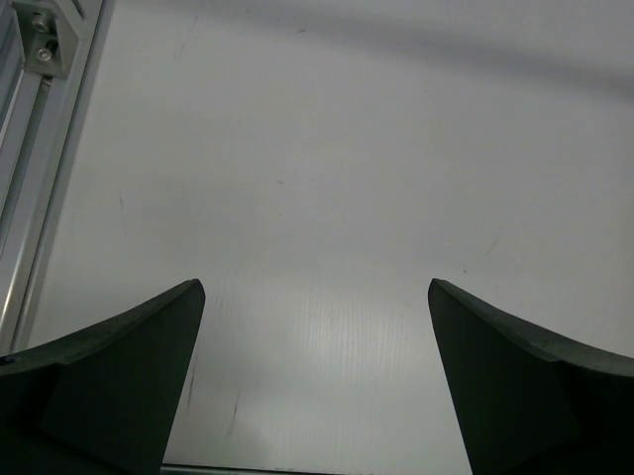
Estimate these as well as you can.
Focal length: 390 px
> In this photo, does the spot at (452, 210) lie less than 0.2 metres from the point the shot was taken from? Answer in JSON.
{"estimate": false}
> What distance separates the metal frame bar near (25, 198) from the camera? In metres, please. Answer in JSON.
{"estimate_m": 0.312}
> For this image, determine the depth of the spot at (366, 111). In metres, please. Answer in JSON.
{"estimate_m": 0.426}
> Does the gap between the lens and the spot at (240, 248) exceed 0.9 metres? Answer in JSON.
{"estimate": false}
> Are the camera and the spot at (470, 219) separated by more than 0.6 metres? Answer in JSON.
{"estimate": false}
